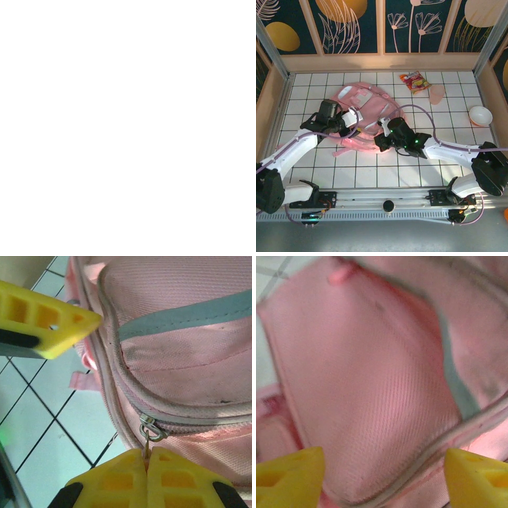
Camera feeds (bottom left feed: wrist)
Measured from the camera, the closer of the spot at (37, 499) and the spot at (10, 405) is the spot at (37, 499).
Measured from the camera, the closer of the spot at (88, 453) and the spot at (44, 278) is the spot at (88, 453).
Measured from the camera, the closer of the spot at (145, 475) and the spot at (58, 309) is the spot at (145, 475).
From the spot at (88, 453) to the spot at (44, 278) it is 41 centimetres.
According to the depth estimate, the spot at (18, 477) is 30 centimetres from the camera.
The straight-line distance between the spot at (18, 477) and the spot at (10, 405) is 13 centimetres.
